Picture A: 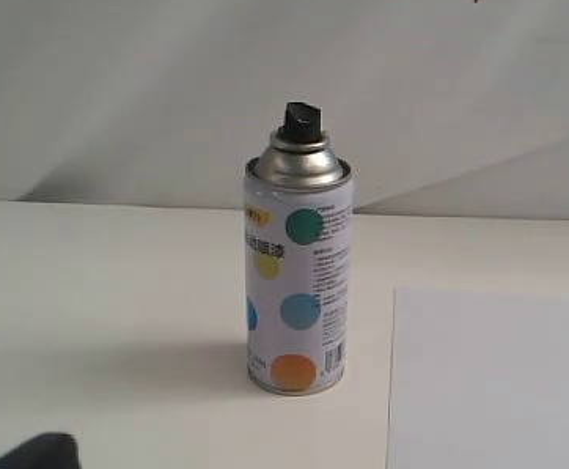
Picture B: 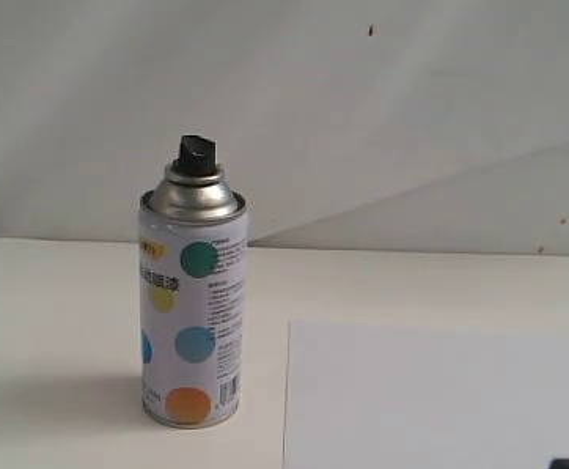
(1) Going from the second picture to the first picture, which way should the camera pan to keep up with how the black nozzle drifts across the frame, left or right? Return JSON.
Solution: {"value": "right"}
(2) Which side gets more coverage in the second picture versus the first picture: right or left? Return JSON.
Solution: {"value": "right"}
